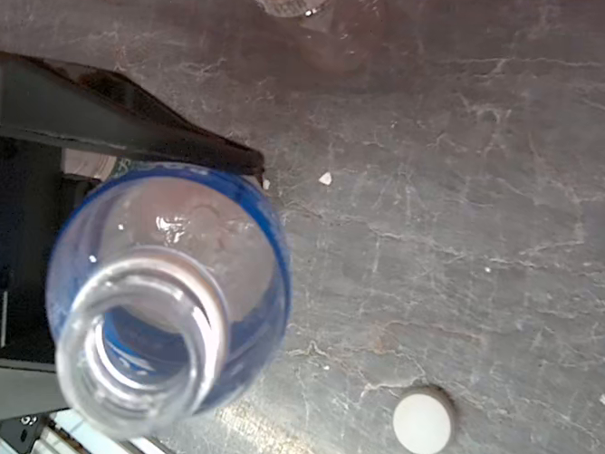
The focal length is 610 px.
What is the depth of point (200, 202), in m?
0.16
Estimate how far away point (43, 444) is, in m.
0.55
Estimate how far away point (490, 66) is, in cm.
40.7
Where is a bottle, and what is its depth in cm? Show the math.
Pixel: (167, 290)
Edges: (148, 165), (189, 415)
Span in the image = sqrt((189 - 148)^2 + (415 - 165)^2) = 253 px
Real span ≈ 6.0 cm
Distance = focal length * real span / span in the image = 610 * 6.0 / 253 = 14.5 cm
